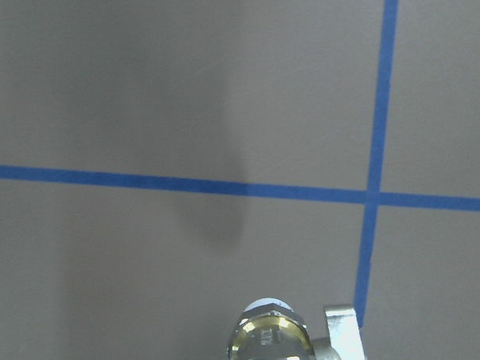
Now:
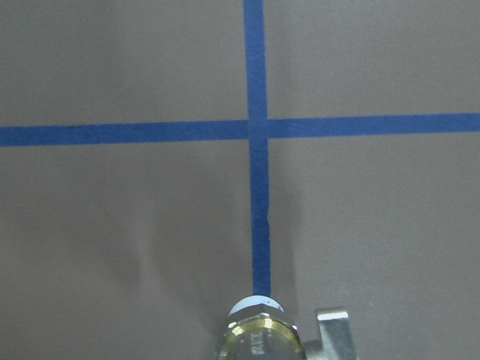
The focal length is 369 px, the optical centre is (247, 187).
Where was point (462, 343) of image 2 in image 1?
out of view
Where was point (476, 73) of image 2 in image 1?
out of view
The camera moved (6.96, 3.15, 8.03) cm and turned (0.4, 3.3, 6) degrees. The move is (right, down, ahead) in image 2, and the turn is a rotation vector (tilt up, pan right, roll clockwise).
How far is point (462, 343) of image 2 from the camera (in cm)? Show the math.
Match in image 1: out of view, so can't triangulate
Depth by eye ≈ 21.2 cm
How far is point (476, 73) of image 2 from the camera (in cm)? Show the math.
Match in image 1: out of view, so can't triangulate
Depth by eye ≈ 19.4 cm
